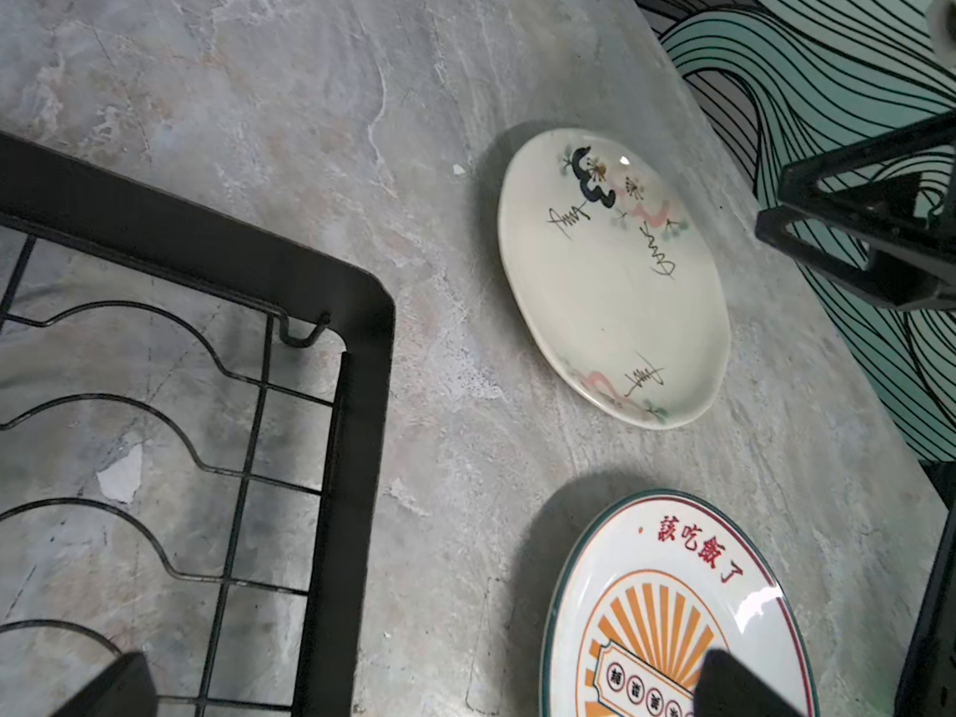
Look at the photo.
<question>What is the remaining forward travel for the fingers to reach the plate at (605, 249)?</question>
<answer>About 31.1 cm.</answer>
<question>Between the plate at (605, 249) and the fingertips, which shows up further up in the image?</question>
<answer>The plate at (605, 249).</answer>
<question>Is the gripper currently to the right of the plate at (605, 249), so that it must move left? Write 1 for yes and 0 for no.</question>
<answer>0</answer>
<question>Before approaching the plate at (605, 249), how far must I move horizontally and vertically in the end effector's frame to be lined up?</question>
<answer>Right 12.5 cm; down 3.0 cm.</answer>
